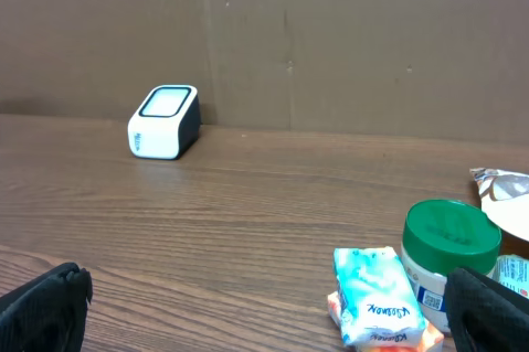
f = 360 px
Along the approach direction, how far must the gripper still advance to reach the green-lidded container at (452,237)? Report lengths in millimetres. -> 137 millimetres
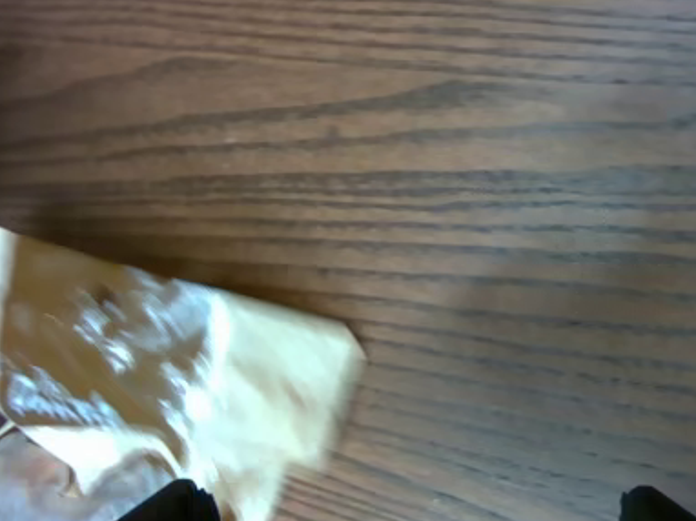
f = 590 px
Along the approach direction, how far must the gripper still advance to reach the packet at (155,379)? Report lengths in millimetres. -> 98 millimetres
